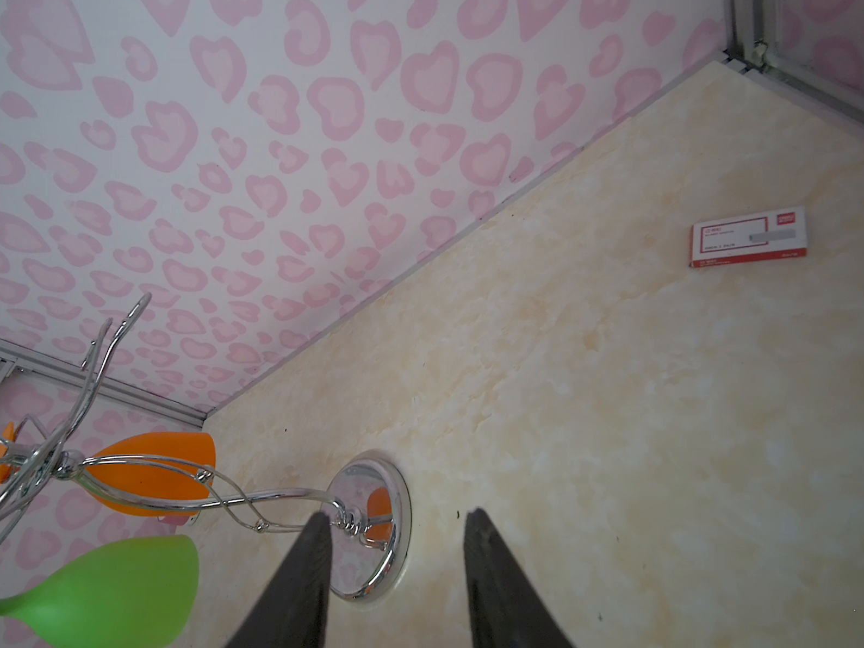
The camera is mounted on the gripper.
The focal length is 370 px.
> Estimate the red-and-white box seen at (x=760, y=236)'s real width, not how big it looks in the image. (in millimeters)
40 millimeters
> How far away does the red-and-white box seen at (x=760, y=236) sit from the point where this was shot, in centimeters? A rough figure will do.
30 centimeters
